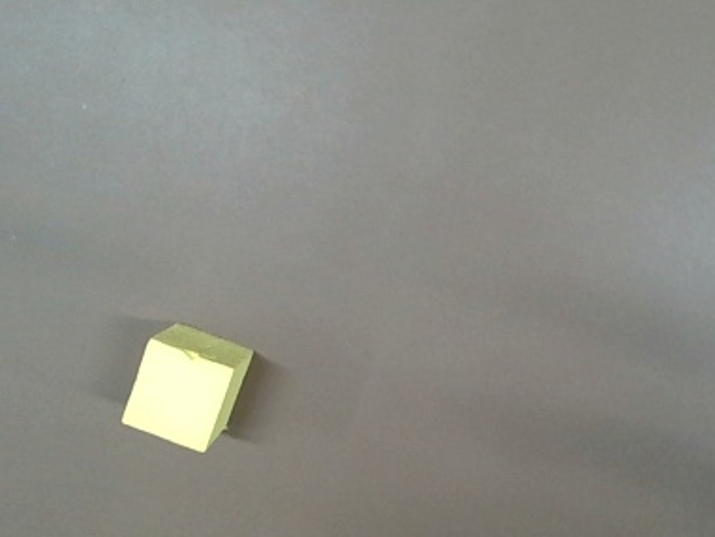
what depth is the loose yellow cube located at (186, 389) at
about 493 mm
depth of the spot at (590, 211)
about 515 mm
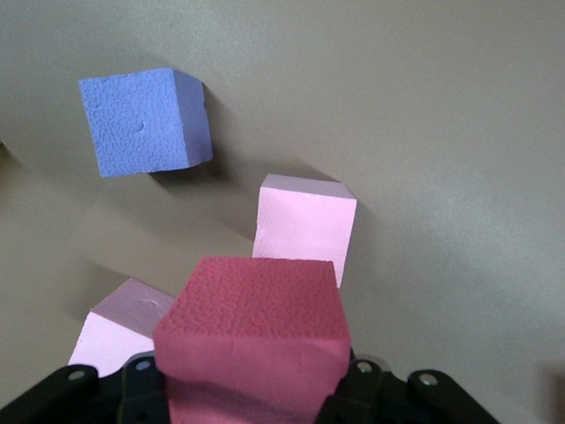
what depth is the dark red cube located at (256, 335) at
about 100 mm
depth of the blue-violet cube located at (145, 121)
about 205 mm
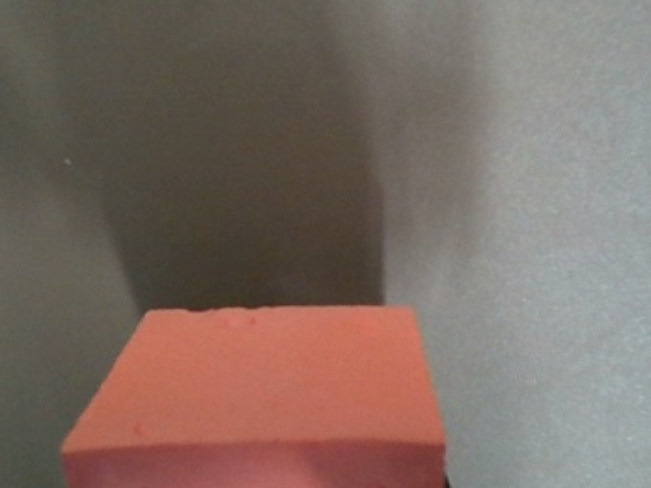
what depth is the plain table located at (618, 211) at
about 180 mm
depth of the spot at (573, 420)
about 202 mm
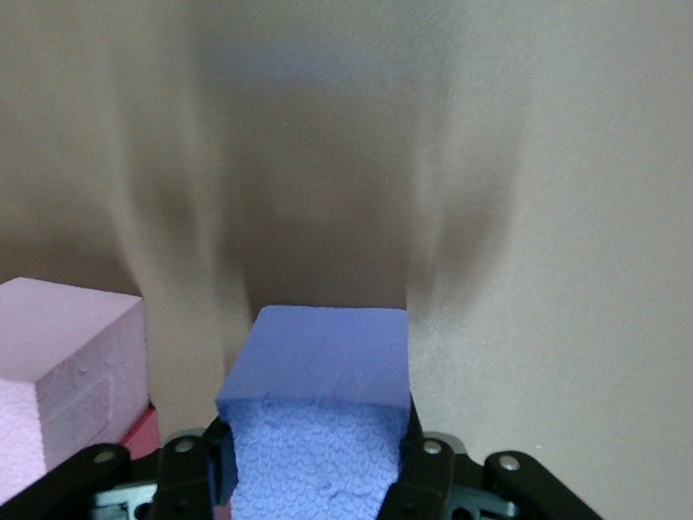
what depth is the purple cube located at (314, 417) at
about 119 mm
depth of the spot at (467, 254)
about 160 mm
